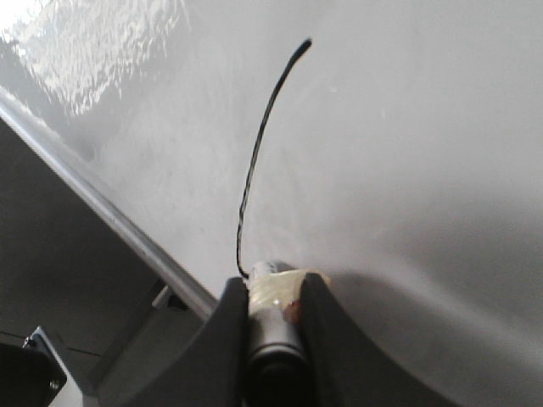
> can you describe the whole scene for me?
a pale, smooth surface fills most of the view, with a shiny patch of light near the top left and its edge running diagonally down the left side. a thin black strand curves up from near the middle, by a small whitish and tan object next to the dark, blurry gripper at the bottom. past the edge it's dark, with a black and white item in the lower left corner.
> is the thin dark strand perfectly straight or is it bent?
it's bent into a gentle curve.
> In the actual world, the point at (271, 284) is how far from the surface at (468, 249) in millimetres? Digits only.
71
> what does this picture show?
it's a close-up of a pale surface with a thin black wire-like strand and a small light-coloured object by a dark, out-of-focus gripper.
